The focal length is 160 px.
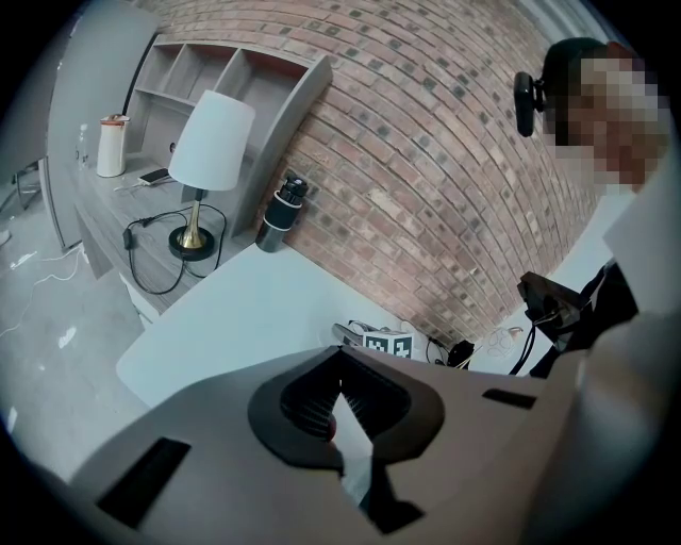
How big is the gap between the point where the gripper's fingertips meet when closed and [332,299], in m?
0.453

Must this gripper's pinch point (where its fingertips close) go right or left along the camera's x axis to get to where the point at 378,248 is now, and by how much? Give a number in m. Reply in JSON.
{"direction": "right", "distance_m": 0.140}

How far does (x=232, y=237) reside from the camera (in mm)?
488

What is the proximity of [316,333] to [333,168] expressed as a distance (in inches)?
19.81

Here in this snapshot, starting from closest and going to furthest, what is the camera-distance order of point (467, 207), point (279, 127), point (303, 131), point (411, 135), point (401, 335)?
1. point (401, 335)
2. point (279, 127)
3. point (411, 135)
4. point (303, 131)
5. point (467, 207)

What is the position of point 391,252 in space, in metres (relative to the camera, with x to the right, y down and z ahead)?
(0.198, -0.062, 0.587)

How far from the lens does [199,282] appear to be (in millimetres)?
304

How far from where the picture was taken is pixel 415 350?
2.065ft

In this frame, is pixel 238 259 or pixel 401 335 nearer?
pixel 401 335

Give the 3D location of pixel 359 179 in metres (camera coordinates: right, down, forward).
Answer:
(0.066, -0.289, 0.476)

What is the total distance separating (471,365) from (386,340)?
0.895 metres

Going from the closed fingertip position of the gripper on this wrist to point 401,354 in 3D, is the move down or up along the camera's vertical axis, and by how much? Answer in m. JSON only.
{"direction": "down", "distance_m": 0.110}

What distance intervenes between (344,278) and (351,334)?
1.074 ft

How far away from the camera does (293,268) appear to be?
0.547 metres

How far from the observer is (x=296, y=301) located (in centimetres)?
45.4

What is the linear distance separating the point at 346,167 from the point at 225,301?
0.509 meters

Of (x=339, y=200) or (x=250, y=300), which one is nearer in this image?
(x=250, y=300)

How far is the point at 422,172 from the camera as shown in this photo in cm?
43.5

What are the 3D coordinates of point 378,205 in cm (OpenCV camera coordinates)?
(13.3, -21.2, 51.0)

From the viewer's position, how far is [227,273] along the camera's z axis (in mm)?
371

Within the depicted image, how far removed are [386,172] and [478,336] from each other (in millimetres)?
1075

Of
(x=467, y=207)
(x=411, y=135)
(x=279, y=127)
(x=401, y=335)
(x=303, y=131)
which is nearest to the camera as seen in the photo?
(x=401, y=335)

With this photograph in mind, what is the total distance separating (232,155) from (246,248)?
0.288 m

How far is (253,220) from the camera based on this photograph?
1.902 feet

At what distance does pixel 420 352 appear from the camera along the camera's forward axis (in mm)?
646

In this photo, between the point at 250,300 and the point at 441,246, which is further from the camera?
the point at 441,246

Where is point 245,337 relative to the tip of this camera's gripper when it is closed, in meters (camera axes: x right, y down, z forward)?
(-0.204, 0.092, 0.187)
